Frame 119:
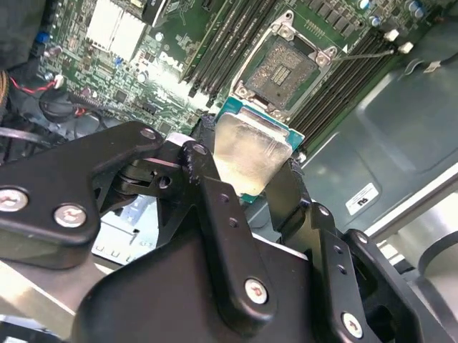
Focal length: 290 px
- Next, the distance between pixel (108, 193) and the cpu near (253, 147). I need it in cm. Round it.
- In the real scene, pixel (108, 193) and the cpu near (253, 147) are separated by 7cm, point to point.
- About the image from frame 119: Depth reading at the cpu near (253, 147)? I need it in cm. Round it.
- The cpu near (253, 147) lies at roughly 14cm from the camera.
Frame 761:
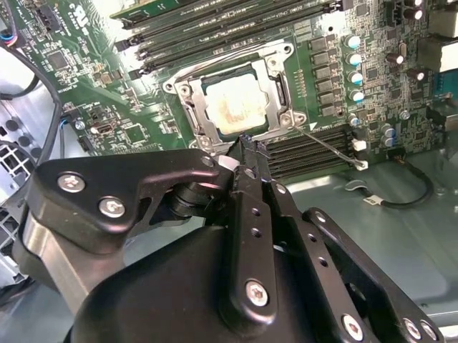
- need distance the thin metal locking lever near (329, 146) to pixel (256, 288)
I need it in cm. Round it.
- The thin metal locking lever near (329, 146) and pixel (256, 288) sit about 20cm from each other.
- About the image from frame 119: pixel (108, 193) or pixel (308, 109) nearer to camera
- Comparing how far pixel (108, 193) and pixel (308, 109) are from the camera, the nearer is pixel (108, 193).
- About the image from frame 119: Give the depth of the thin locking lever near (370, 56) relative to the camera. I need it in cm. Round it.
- Relative to the camera, the thin locking lever near (370, 56) sits at a depth of 28cm.
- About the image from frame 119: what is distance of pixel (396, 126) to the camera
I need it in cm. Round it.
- Pixel (396, 126) lies at roughly 25cm from the camera.
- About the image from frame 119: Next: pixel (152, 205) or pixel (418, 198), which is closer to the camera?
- Between pixel (418, 198) and pixel (152, 205), the nearer to the camera turns out to be pixel (418, 198).
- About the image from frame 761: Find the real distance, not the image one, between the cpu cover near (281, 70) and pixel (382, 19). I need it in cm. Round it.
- Pixel (382, 19) lies at a distance from the cpu cover near (281, 70) of about 8cm.
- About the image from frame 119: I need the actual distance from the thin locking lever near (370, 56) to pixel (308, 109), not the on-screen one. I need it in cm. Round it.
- The distance from the thin locking lever near (370, 56) to pixel (308, 109) is 8cm.
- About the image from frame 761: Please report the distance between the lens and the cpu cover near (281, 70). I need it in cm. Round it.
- The range from the camera to the cpu cover near (281, 70) is 21cm.
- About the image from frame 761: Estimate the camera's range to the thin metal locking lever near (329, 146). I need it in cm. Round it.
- The estimated depth of the thin metal locking lever near (329, 146) from the camera is 24cm.
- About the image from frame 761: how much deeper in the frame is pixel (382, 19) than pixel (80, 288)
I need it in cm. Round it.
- The extra depth of pixel (382, 19) over pixel (80, 288) is 13cm.
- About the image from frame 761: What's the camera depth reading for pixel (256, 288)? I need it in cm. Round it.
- Seen from the camera, pixel (256, 288) lies at a depth of 6cm.
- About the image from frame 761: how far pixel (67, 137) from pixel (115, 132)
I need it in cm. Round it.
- The distance from pixel (67, 137) to pixel (115, 132) is 6cm.
